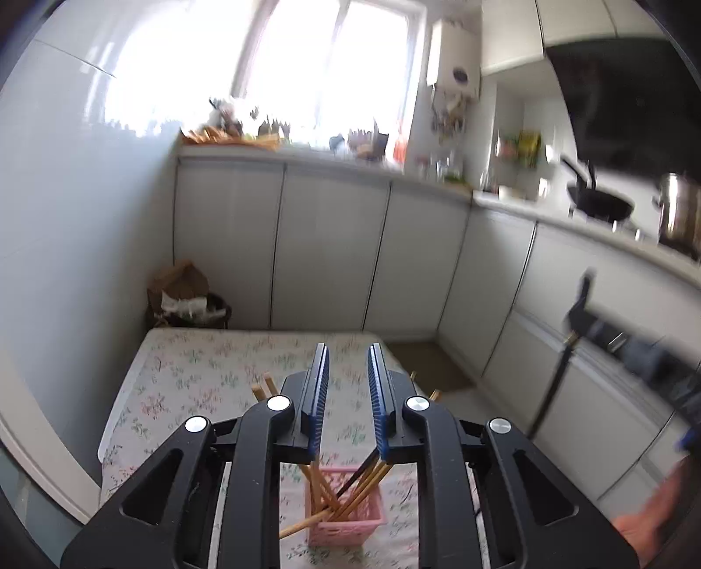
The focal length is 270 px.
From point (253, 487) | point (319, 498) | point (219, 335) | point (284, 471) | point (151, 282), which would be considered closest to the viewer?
point (253, 487)

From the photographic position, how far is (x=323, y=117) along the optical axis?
4.549 feet

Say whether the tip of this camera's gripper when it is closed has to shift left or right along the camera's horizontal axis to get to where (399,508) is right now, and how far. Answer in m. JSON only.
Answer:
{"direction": "right", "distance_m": 0.066}

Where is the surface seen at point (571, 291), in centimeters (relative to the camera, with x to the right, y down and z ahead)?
(67.2, 1.1, 62.5)

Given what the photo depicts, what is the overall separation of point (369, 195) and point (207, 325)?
0.714 m

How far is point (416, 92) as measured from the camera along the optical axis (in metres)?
1.323

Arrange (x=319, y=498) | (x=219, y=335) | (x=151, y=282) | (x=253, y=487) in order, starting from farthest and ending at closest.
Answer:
(x=151, y=282), (x=219, y=335), (x=319, y=498), (x=253, y=487)

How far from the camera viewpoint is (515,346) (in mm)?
838

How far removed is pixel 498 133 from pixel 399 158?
0.647 meters

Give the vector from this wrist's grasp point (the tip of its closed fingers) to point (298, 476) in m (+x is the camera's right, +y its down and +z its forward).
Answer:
(-0.073, 0.229, 0.175)

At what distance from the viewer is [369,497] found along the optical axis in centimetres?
21.8

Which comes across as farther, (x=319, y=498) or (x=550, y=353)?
(x=550, y=353)

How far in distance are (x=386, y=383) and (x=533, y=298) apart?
0.916 meters

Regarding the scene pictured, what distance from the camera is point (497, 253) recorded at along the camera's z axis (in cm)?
95.3

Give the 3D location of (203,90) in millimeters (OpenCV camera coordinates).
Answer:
(-605, -807, 761)

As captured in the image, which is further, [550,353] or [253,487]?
[550,353]

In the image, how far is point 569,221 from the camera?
608 mm

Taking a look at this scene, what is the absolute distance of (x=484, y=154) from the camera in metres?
1.310

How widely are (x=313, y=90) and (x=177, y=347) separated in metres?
1.564

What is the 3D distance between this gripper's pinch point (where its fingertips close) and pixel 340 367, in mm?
459

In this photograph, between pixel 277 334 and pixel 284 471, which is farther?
pixel 277 334

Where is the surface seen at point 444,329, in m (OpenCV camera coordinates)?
(0.457, 0.208, 1.271)

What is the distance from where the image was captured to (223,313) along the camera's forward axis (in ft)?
2.322

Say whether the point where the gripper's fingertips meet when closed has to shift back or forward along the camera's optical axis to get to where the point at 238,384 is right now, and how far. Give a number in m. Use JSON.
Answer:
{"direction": "forward", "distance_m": 0.322}

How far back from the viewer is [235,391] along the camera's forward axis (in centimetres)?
43.2

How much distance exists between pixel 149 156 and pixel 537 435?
4.863 feet

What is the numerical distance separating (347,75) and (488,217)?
124.2 centimetres
